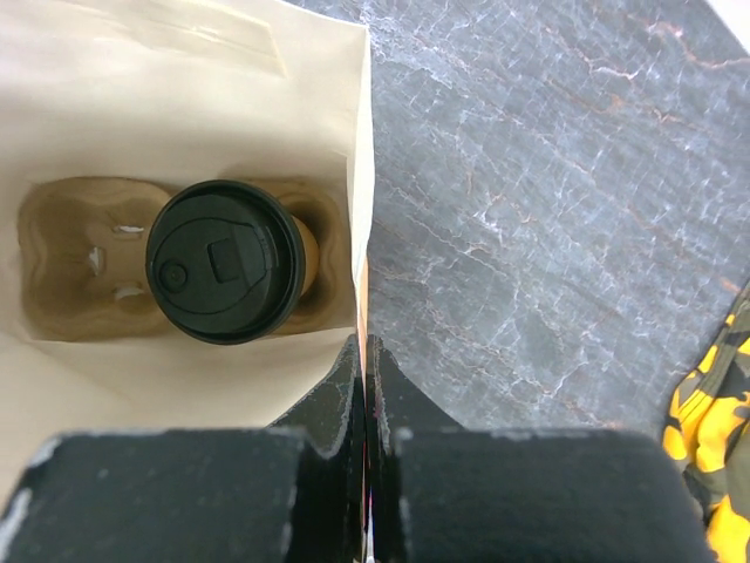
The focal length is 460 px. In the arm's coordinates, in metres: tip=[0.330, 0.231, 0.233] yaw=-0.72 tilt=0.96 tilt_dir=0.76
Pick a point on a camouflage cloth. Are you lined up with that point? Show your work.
Camouflage cloth: at (707, 434)
Where the gripper would land if lowered vertically: (334, 332)
Error right in the picture ≈ 0.311 m
Error up in the picture ≈ -0.089 m
Picture right, in the arm's axes = (cos(yaw), sin(yaw)) = (cos(-0.72), sin(-0.72)) = (0.752, -0.659)
Picture up, in the arm's axes = (-sin(yaw), cos(yaw)) = (0.659, 0.752)
Move = error right · picture right + error up · picture up = 0.311 · (0.752, -0.659) + (-0.089) · (0.659, 0.752) = (0.175, -0.272) m
Goal = tip + move = (0.330, 0.231) + (0.175, -0.272) = (0.505, -0.041) m
Length of the move = √(0.175² + (-0.272)²) = 0.323 m
Lined up (within 0.02 m)? 0.323 ≥ 0.02, so no
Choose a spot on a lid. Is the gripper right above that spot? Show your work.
Lid: at (225, 251)
Where the gripper would land if lowered vertically: (334, 332)
Error right in the picture ≈ -0.060 m
Error up in the picture ≈ 0.043 m
Picture right, in the arm's axes = (cos(yaw), sin(yaw)) = (cos(-0.72), sin(-0.72)) = (0.752, -0.659)
Picture up, in the arm's axes = (-sin(yaw), cos(yaw)) = (0.659, 0.752)
Move = error right · picture right + error up · picture up = -0.060 · (0.752, -0.659) + 0.043 · (0.659, 0.752) = (-0.017, 0.072) m
Goal = tip + move = (0.330, 0.231) + (-0.017, 0.072) = (0.313, 0.303) m
Length of the move = √((-0.017)² + 0.072²) = 0.074 m
Lined up (within 0.02 m)? 0.074 ≥ 0.02, so no
